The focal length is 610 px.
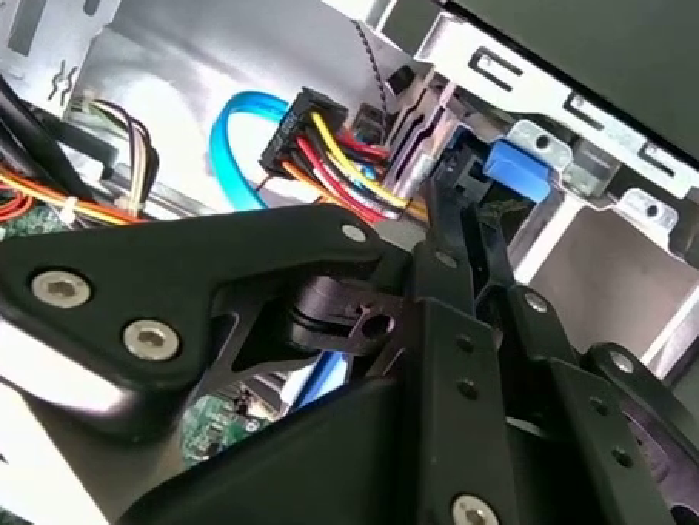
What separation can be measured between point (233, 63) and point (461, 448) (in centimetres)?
26.2

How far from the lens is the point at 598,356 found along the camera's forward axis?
0.114 meters

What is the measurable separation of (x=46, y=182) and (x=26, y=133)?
1.7 centimetres

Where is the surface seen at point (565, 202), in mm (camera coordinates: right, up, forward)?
(58, 16, 158)

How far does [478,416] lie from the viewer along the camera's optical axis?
0.255 ft

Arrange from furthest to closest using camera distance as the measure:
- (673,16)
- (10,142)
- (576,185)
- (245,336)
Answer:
1. (10,142)
2. (576,185)
3. (673,16)
4. (245,336)

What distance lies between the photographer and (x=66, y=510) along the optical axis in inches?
2.73

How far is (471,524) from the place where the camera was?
0.062 metres

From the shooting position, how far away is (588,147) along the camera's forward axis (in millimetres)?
149

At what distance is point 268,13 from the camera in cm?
28.6

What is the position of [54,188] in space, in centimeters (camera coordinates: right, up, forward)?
(-10.0, 2.5, 21.6)

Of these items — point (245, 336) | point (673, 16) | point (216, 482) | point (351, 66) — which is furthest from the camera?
point (351, 66)

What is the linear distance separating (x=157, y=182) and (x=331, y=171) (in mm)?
181

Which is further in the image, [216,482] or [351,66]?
[351,66]

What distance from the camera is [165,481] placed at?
2.53 inches

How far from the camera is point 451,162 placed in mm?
165

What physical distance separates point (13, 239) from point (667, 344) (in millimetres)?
153

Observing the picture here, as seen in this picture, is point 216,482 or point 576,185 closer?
point 216,482

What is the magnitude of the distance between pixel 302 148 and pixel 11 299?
0.340 feet

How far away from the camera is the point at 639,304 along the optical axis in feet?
0.648

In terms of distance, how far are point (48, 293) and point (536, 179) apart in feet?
0.371

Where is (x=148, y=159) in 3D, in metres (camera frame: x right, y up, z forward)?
(-0.082, 0.042, 0.256)

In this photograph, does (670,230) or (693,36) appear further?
(670,230)
